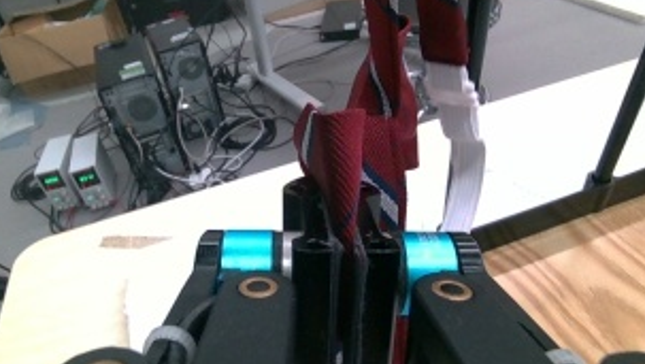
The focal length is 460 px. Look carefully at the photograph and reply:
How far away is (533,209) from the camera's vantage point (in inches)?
9.81

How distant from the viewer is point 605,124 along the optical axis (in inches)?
13.78

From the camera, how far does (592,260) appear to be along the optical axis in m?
0.245

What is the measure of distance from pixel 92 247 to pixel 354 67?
68.24 inches

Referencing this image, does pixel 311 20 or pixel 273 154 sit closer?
pixel 273 154

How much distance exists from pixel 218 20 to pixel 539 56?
164.5cm

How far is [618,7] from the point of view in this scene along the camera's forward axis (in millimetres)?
1974

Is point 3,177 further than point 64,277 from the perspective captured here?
Yes

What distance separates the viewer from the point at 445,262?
84 millimetres

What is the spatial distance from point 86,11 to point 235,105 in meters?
1.049

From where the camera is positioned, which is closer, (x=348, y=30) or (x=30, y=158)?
(x=30, y=158)

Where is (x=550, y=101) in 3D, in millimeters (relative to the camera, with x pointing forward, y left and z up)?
(386, -180, 64)

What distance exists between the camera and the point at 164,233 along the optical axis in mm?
327

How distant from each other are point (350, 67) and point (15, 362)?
1.808 meters

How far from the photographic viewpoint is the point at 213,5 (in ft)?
8.254

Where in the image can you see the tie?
[371, 139]

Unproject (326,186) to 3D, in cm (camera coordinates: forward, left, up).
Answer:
(8.9, -0.1, -0.1)

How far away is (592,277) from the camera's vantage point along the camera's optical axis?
0.237 metres

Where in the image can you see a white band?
(469, 167)
